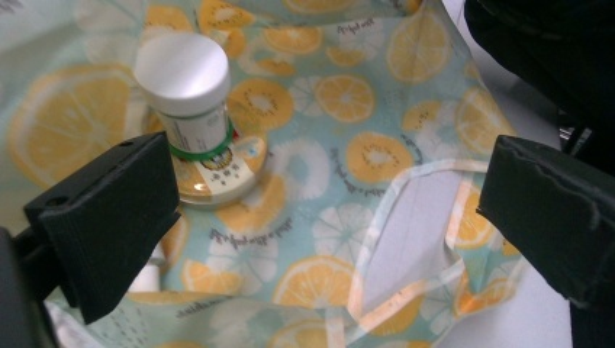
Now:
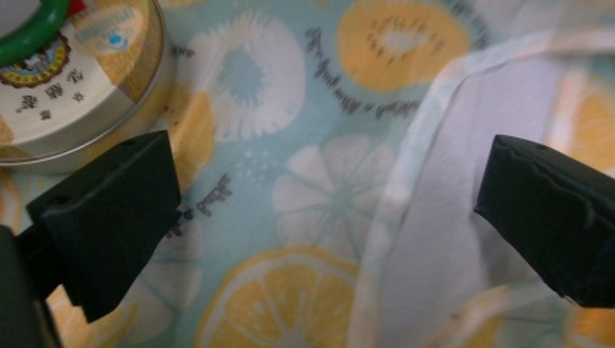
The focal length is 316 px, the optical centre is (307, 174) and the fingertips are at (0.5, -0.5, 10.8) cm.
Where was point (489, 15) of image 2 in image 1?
[423, 148]
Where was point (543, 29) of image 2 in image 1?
[450, 157]
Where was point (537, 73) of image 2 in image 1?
[448, 179]
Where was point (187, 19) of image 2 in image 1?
[270, 137]
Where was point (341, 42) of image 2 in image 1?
[348, 156]
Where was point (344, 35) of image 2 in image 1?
[350, 152]
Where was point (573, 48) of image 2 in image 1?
[465, 168]
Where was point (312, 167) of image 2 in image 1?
[332, 217]
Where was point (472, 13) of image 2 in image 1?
[414, 146]
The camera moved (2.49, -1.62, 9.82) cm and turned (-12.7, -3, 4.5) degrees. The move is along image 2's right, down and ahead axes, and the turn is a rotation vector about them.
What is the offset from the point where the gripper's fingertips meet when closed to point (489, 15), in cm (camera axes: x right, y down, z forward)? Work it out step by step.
Match in image 1: (423, 148)
Lens distortion: small
Without the rotation = (423, 148) rotated by (12.7, 3, -4.5) degrees = (443, 63)
Disparity in y = 63 - 15 = 48 px
Pixels from centre = 63 - 174 = -111 px
Depth = (focal length * move down - pixels from centre * move ahead) / disparity = (316 * (-1.62) - (-111) * 9.82) / 48 = (-511.92 - (-1090.02)) / 48 = 578.1 / 48 = 12.0 cm
Right of the camera = (x - centre x) * depth / focal length = (489 - 307) * 12.0 / 316 = 6.9 cm
Down from the camera = (y - centre y) * depth / focal length = (15 - 174) * 12.0 / 316 = -6.0 cm
From the fingertips = (right, down, depth) - fingertips = (6.9, -6.0, 12.0) - (0.5, -0.5, 10.8) = (6.4, -5.5, 1.2) cm
Would the fingertips close on that exact spot? no
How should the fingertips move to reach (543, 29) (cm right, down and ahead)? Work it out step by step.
Match in image 1: (450, 157)
Lens distortion: small
Without the rotation = (450, 157) rotated by (12.7, 3, -4.5) degrees = (472, 70)
Disparity in x = 472 - 543 = -71 px
Pixels from centre = 472 - 307 = 165 px
Depth = (focal length * move right - pixels from centre * move ahead) / disparity = (316 * 2.49 - 165 * 9.82) / (-71) = (786.84 - 1620.3) / (-71) = -833.46 / (-71) = 11.7 cm
Right of the camera = (x - centre x) * depth / focal length = (543 - 307) * 11.7 / 316 = 8.7 cm
Down from the camera = (y - centre y) * depth / focal length = (29 - 174) * 11.7 / 316 = -5.4 cm
From the fingertips = (right, down, depth) - fingertips = (8.7, -5.4, 11.7) - (0.5, -0.5, 10.8) = (8.2, -4.9, 0.9) cm
Would the fingertips close on that exact spot? no
